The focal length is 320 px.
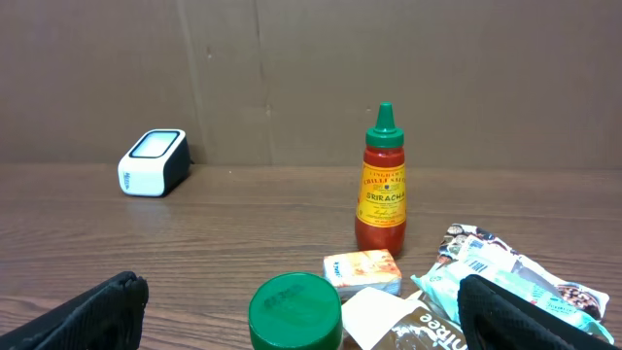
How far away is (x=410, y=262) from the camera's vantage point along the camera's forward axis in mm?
373

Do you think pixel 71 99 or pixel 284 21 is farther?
pixel 71 99

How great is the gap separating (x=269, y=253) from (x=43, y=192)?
50.5 centimetres

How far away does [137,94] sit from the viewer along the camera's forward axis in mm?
642

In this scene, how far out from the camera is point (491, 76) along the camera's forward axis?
1.717ft

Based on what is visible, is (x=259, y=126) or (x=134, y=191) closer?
(x=134, y=191)

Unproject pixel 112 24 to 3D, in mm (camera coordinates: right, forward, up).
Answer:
(-370, 590, 281)

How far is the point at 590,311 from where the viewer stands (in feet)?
0.892

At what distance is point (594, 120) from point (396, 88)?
333 millimetres

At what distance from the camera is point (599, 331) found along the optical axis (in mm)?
210

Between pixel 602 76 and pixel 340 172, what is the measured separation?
0.446m

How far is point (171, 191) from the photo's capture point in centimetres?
57.2

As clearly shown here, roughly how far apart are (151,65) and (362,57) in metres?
0.407

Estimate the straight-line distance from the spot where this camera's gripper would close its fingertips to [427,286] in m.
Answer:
0.232

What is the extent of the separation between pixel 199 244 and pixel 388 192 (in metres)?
0.258

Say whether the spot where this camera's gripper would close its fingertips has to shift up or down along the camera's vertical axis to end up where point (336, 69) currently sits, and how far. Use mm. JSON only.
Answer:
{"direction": "up", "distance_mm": 219}

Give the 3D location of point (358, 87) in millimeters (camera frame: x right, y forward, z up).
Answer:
(90, 566, 155)

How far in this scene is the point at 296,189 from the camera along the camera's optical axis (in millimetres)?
553

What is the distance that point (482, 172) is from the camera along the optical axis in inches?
22.50

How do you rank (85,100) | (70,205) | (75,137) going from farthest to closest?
(75,137) → (85,100) → (70,205)

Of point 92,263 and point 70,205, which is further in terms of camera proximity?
point 70,205

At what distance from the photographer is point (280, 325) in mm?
205

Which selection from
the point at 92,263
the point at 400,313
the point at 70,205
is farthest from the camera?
the point at 70,205

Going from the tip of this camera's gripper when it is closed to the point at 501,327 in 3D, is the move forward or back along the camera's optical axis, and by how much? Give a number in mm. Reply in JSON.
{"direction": "back", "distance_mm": 20}

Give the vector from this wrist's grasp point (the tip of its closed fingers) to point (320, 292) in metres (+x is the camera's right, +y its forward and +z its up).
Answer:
(0.009, 0.134, -0.051)

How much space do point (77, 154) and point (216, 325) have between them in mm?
652

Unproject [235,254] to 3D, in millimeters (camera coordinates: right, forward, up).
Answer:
(-92, 401, -103)
